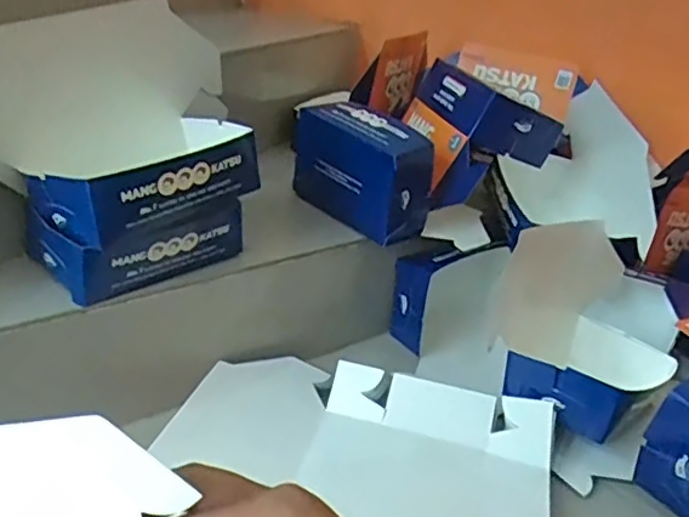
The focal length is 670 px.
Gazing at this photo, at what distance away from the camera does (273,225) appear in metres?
0.83

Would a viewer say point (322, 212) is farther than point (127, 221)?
Yes

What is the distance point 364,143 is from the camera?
0.70m

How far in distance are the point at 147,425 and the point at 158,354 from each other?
14.7 cm

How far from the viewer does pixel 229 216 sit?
64.0 cm

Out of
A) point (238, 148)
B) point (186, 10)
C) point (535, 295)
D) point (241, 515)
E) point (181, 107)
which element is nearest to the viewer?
point (241, 515)

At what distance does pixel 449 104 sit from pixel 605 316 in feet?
1.00

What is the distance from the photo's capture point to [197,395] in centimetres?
68.0

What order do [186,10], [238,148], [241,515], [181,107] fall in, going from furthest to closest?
[186,10] → [181,107] → [238,148] → [241,515]

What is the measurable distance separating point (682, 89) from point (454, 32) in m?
0.39

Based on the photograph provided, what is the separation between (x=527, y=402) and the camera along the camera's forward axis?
0.66 meters

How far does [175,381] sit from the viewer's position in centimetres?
81.8

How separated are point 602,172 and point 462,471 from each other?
0.39 m

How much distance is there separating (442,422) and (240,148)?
1.089 feet

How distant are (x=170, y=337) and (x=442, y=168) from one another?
383 millimetres

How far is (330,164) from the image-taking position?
29.57 inches

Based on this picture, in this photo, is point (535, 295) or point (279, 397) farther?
point (535, 295)

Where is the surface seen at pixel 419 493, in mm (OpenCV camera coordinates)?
(74, 232, 664)

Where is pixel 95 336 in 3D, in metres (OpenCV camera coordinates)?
(-0.284, 0.089, 0.765)

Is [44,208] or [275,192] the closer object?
[44,208]

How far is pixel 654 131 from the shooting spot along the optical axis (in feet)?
2.87

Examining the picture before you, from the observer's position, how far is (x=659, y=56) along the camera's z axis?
2.415ft

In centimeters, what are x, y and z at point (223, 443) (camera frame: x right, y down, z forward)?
(-12.0, 18.4, 67.0)
